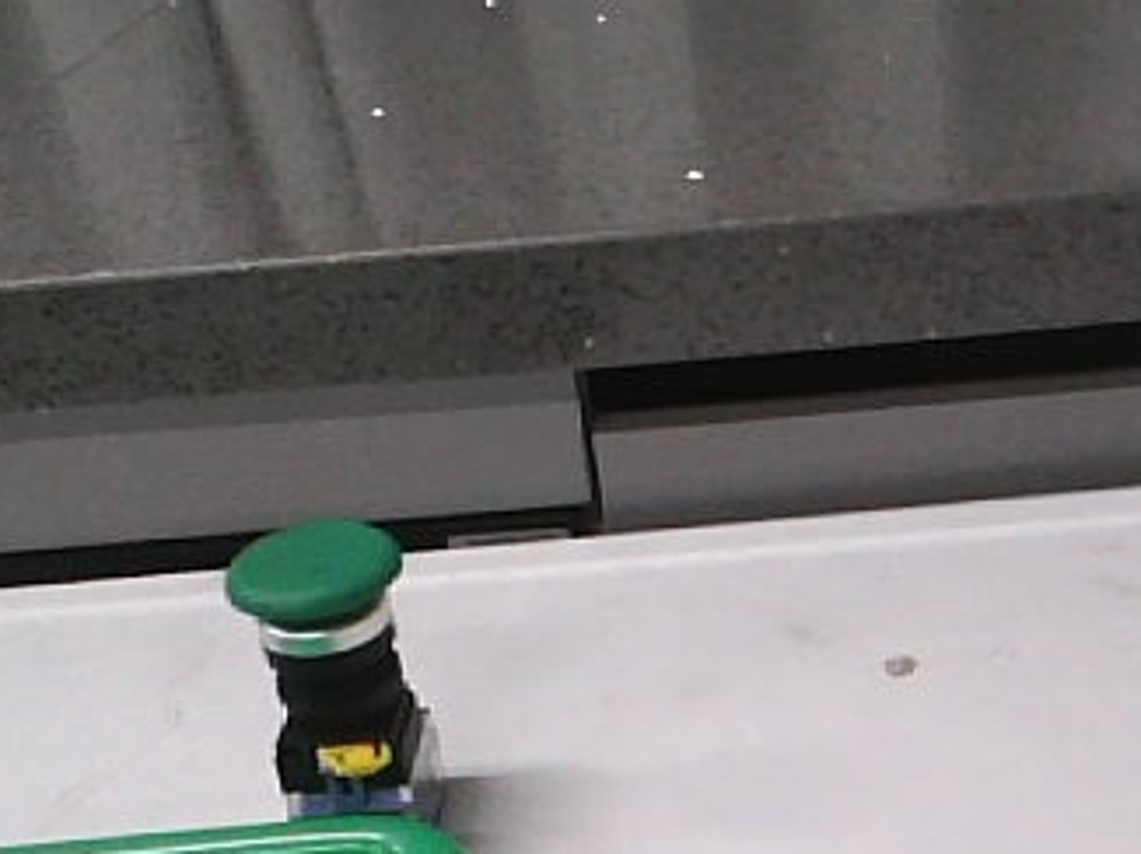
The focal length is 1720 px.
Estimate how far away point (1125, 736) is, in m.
0.429
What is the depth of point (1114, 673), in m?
0.454
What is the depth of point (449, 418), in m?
0.531
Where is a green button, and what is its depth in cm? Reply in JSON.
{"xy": [309, 575], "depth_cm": 37.4}
